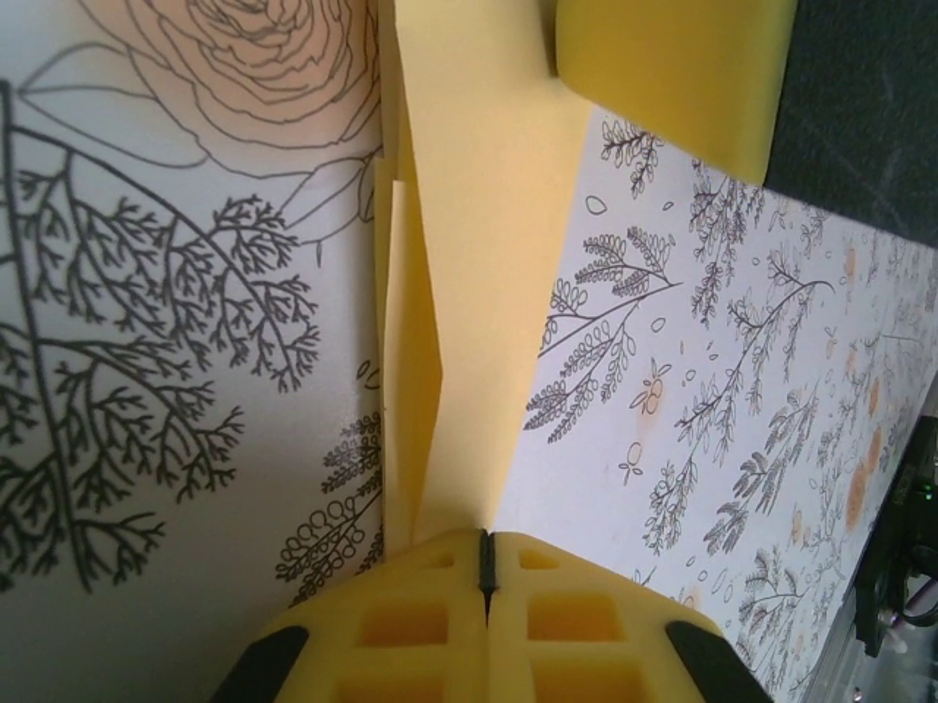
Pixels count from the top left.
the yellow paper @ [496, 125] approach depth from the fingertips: 0.8 inches
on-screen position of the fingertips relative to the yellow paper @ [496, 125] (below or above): Below
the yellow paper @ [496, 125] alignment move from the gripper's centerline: Right: 0.1 inches, then up: 2.6 inches
